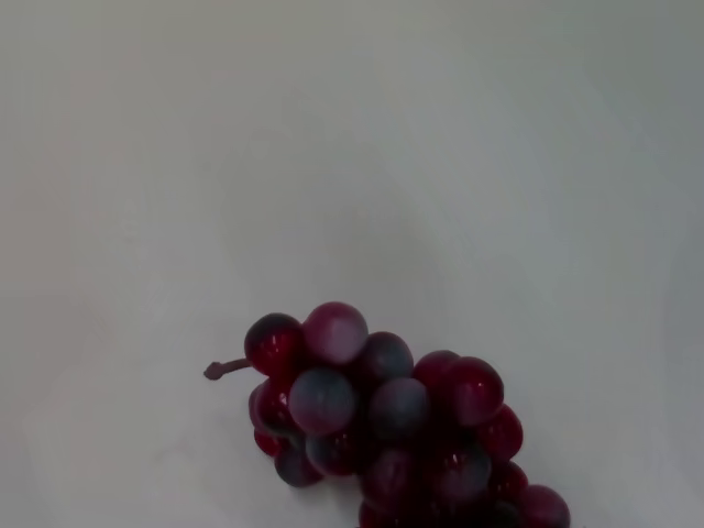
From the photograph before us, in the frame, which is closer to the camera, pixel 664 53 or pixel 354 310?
pixel 354 310

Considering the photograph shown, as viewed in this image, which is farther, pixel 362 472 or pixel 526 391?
pixel 526 391

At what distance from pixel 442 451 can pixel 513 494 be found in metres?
0.027

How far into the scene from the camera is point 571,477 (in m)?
0.227

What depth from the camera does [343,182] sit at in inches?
11.54

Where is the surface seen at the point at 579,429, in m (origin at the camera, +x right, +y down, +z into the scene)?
(0.081, 0.056, 0.234)

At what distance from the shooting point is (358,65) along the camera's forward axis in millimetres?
321

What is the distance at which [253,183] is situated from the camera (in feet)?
0.984

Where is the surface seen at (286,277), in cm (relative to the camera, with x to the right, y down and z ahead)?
(-2.4, 0.5, 27.6)

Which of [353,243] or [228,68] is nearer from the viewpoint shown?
[353,243]

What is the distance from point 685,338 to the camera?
9.53 inches

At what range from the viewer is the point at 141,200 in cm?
30.5

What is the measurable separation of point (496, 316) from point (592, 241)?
0.049 metres

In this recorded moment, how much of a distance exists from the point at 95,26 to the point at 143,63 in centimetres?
4.2

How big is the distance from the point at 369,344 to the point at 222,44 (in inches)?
8.25

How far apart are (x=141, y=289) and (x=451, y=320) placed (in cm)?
13.0

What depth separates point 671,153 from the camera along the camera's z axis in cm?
27.5

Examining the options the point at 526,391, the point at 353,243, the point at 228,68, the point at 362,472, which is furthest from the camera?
the point at 228,68

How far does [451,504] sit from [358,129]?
0.597 ft

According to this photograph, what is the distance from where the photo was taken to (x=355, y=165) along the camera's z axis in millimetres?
296

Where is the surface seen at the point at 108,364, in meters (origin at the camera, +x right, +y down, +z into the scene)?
(-0.095, 0.039, 0.271)

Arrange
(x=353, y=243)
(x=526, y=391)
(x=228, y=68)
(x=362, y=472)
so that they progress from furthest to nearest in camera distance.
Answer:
1. (x=228, y=68)
2. (x=353, y=243)
3. (x=526, y=391)
4. (x=362, y=472)

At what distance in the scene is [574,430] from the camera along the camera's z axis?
0.767 ft
